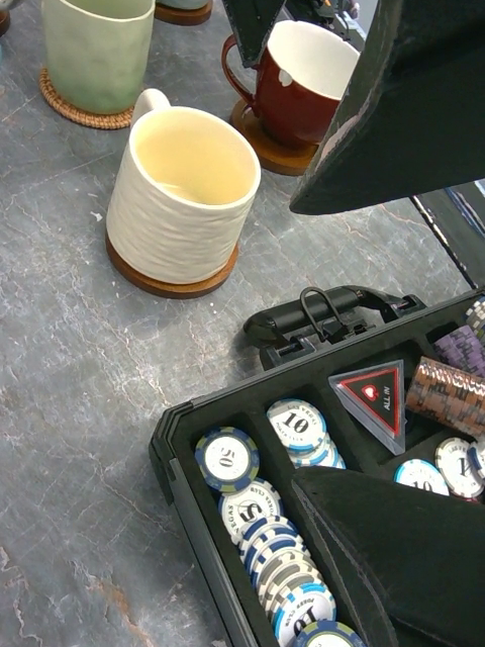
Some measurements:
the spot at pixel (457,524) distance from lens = 10.1 cm
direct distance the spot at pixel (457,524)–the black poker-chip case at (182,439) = 16.8 cm
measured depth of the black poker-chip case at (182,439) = 24.6 cm
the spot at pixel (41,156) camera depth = 37.1 cm
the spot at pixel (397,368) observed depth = 32.1 cm
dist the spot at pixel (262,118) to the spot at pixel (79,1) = 18.6 cm
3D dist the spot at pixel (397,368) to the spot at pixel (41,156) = 33.7 cm
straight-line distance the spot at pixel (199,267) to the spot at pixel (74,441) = 14.7 cm
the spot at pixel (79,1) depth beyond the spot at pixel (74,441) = 10.2 cm
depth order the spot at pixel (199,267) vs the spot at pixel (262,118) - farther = the spot at pixel (262,118)
